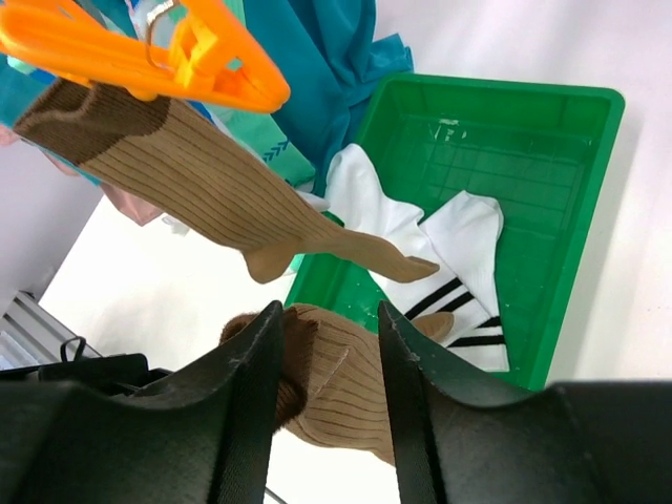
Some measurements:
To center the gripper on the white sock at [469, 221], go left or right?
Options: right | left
right
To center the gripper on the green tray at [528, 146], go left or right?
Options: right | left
right
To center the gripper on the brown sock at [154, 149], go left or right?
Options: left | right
left
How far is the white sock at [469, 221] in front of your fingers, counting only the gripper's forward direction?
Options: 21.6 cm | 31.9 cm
21.6 cm
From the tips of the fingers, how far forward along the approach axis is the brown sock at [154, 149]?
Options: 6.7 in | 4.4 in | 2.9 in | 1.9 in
2.9 in
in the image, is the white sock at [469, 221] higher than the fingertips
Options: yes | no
yes
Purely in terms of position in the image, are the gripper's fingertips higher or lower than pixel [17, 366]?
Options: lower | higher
higher
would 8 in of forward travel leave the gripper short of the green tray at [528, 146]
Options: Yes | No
Yes
